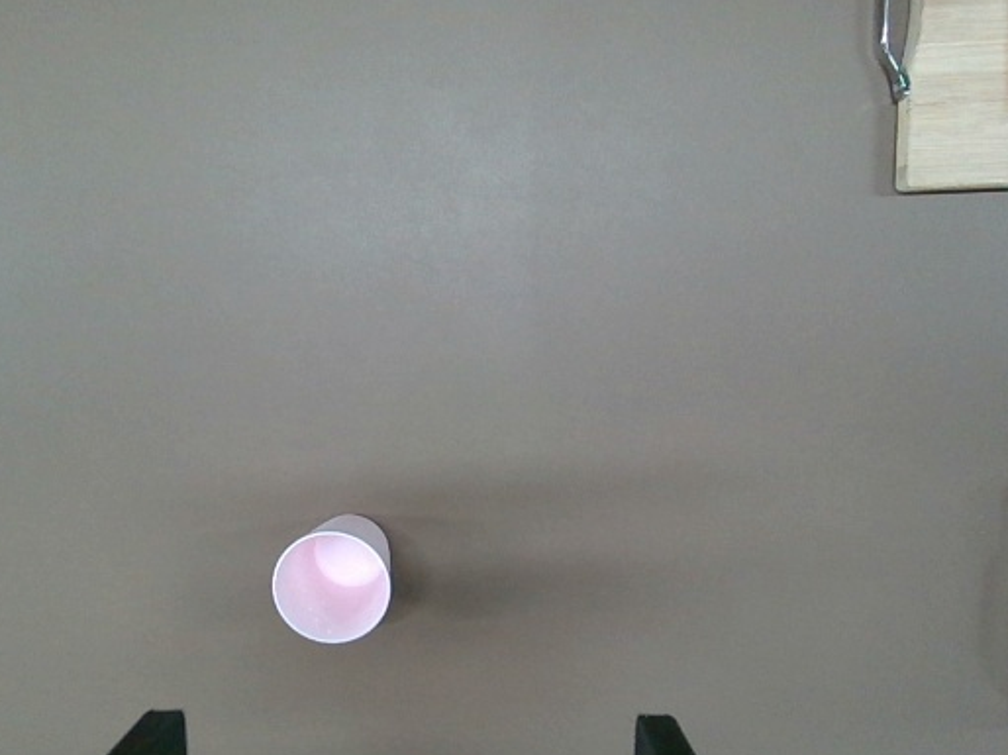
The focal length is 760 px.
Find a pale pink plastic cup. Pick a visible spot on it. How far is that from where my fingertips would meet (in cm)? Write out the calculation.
Where the fingertips would meet: at (415, 731), depth ≈ 16.4 cm
Pale pink plastic cup: at (332, 577), depth ≈ 57.1 cm
Ahead = object depth − fingertip depth = 57.1 − 16.4 = 40.7 cm
Right of the fingertips ≈ -8.8 cm
Down from the fingertips ≈ 3.8 cm
Straight-line distance = √(ahead² + right² + down²) = √(40.7² + (-8.8)² + 3.8²) = 41.8 cm
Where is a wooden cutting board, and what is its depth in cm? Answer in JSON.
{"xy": [969, 136], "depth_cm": 51.5}
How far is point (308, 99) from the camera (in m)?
0.520
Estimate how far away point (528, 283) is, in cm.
53.9
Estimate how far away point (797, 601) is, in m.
0.576
